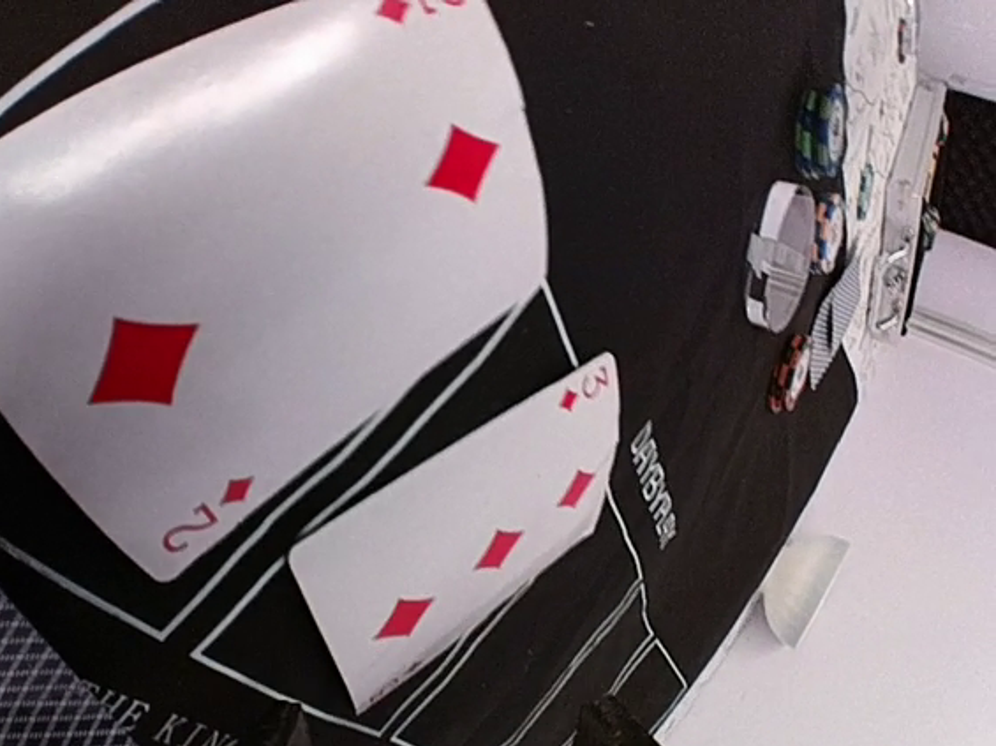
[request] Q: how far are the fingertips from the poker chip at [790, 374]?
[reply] Approximately 24.5 cm
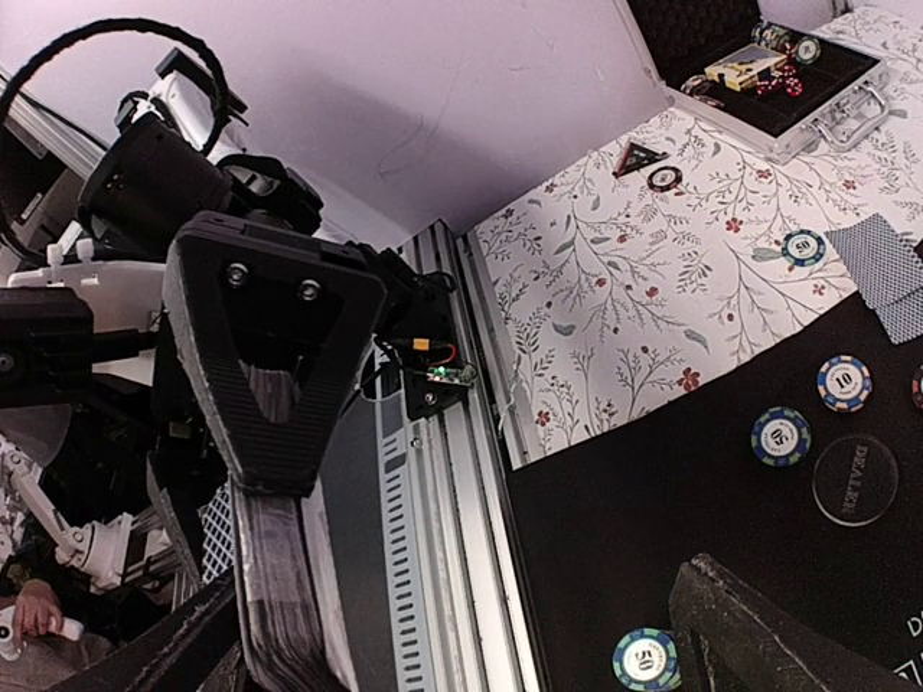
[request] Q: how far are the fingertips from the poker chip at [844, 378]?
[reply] Approximately 31.3 cm
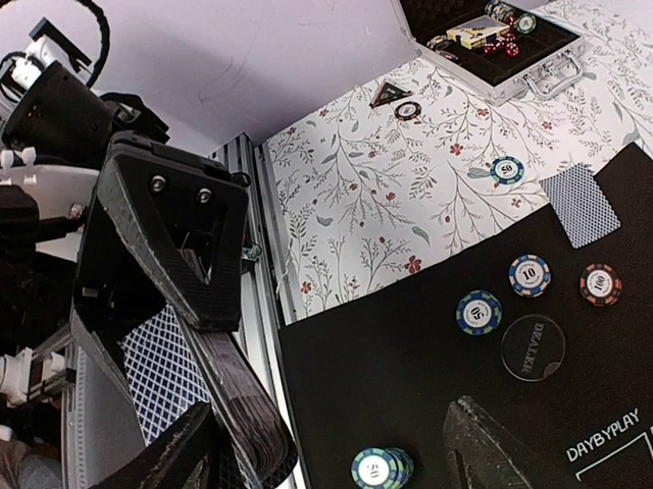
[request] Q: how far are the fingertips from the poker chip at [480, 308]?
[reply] Approximately 24.4 cm
